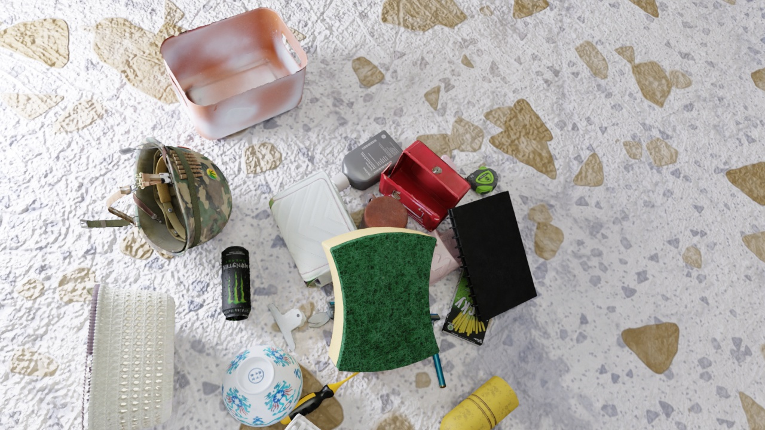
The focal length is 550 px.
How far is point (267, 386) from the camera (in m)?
0.919
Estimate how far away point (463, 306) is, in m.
1.107
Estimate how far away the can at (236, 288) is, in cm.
104.0
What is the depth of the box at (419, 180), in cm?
115.1
